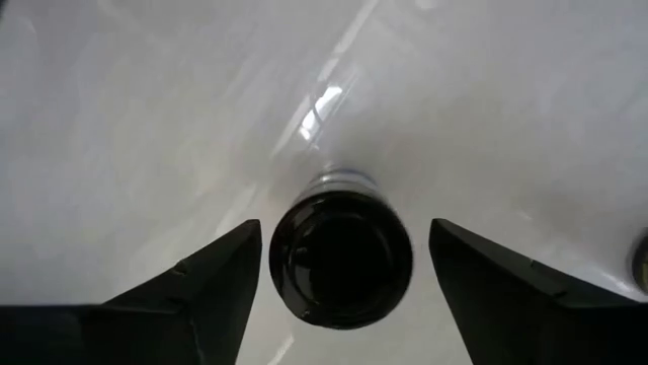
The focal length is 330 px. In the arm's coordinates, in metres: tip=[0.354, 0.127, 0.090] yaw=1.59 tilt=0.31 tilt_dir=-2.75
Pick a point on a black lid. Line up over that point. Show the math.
Black lid: at (339, 259)
Spot straight below the gripper: (355, 237)
Error right in the image ~ -0.004 m
Error up in the image ~ -0.003 m
Image right, in the arm's axes = (cos(yaw), sin(yaw)) = (cos(1.59), sin(1.59)) = (-0.019, 1.000)
Image up, in the arm's axes = (-sin(yaw), cos(yaw)) = (-1.000, -0.019)
Move = error right * image right + error up * image up = -0.004 * (-0.019, 1.000) + (-0.003) * (-1.000, -0.019) = (0.003, -0.004) m
Target = tip + move = (0.354, 0.127) + (0.003, -0.004) = (0.357, 0.123) m
Distance to move = sqrt(0.003**2 + (-0.004)**2) = 0.005 m
Lined up before moving (within 0.02 m)? 0.005 < 0.02, so yes
